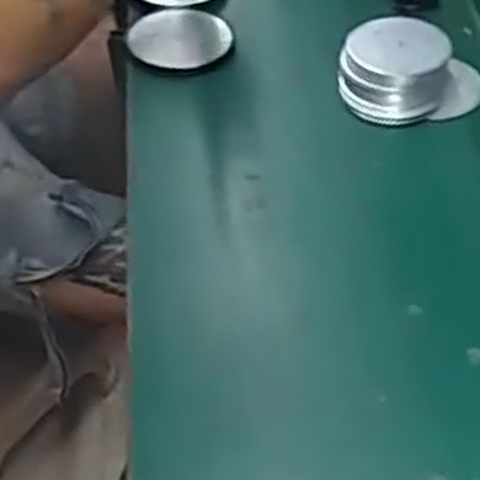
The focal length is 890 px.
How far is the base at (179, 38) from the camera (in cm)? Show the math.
Edge pixels: (124, 41), (234, 41)
Physical span ≈ 10.5 cm
Span in the image = 234 - 124 = 110 px
Depth = focal length * physical span / span in the image = 890 * 10.5 / 110 = 85.0 cm
